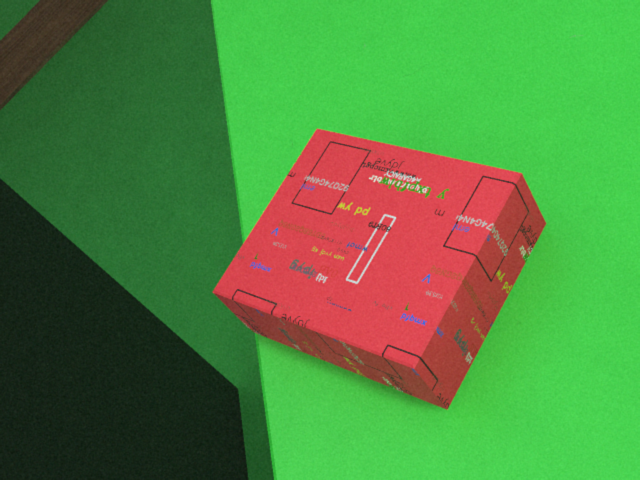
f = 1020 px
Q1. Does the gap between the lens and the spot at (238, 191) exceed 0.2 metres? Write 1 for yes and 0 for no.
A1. 1

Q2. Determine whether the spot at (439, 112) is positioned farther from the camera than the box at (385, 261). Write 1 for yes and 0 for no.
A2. 1

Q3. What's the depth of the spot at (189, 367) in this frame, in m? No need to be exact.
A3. 1.22 metres.

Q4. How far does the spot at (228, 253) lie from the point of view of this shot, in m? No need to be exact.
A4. 1.48 metres.

